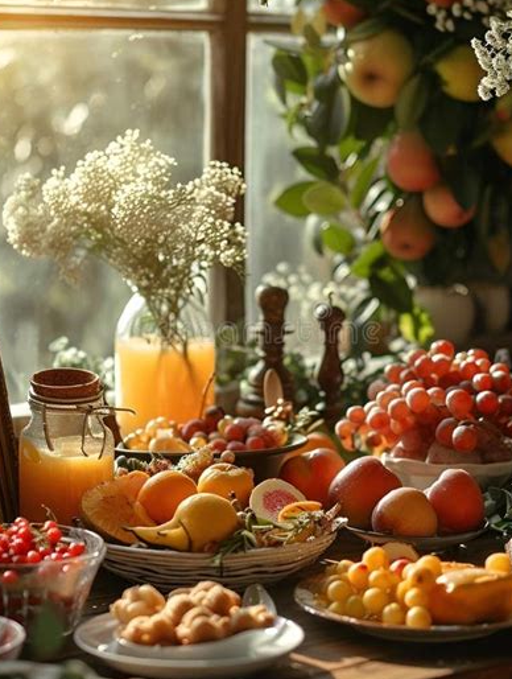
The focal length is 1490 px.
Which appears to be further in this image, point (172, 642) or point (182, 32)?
point (182, 32)

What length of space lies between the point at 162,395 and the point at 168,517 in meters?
0.49

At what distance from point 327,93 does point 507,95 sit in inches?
15.6

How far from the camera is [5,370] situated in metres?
2.52

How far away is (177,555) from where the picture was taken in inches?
65.0

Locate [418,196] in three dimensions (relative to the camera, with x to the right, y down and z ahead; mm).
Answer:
(296, -260, 2699)

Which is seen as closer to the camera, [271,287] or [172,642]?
[172,642]

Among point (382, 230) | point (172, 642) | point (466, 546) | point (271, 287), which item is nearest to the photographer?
point (172, 642)

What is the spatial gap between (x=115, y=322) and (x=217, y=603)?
3.99 feet

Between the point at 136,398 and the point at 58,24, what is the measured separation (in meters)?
0.68

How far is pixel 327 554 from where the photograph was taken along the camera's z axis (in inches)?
74.0

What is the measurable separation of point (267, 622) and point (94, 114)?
131 cm

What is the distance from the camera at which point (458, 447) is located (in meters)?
2.01

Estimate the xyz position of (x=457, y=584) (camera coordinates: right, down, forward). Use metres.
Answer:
(0.21, 0.25, 1.54)

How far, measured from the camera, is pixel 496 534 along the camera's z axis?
1.96 m

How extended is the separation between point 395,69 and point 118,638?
1.38m

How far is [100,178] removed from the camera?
2.17 meters

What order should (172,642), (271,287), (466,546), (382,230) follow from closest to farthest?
(172,642) < (466,546) < (271,287) < (382,230)

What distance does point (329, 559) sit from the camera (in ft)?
6.06

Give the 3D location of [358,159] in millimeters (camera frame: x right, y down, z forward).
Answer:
(192, -339, 2793)

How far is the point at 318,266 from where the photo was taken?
9.95 ft

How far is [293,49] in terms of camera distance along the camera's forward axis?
9.12ft

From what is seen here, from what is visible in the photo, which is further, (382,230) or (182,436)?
(382,230)
